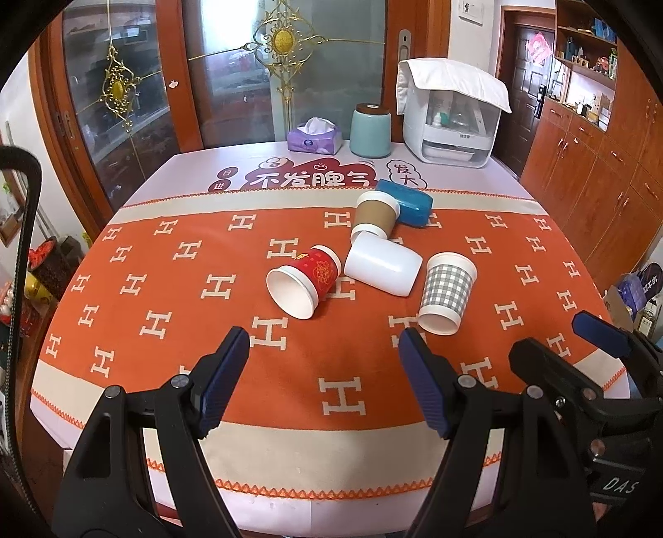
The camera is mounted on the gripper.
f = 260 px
1. Straight-line distance, the spot @ x=290, y=386 to pixel x=487, y=109? Use mm. Roughly is fine. Digits only.
782
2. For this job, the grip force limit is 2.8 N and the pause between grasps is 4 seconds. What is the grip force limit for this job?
2.8 N
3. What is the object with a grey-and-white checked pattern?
It is a paper cup.
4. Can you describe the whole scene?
Several cups and a blue object sit on a table with an orange and cream tablecloth, with a tissue pack, a teal container and a covered clear-fronted appliance near the back. Dark gripper jaws reach in from the bottom of the view. Behind the table are wood-framed glass doors with gold decoration, and wooden cabinets stand to the right.
5. What distance is the spot @ x=290, y=386 from the camera at? Use mm. Roughly is fine. Digits only.
262
6. how far away is pixel x=209, y=225 from the camera in this shot
Use mm. Roughly is fine. Digits only.
458
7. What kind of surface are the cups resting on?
A table covered with a patterned tablecloth
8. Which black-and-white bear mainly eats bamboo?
The giant panda
9. Which one is closer up, pixel x=187, y=166 or pixel x=124, y=375?
pixel x=124, y=375
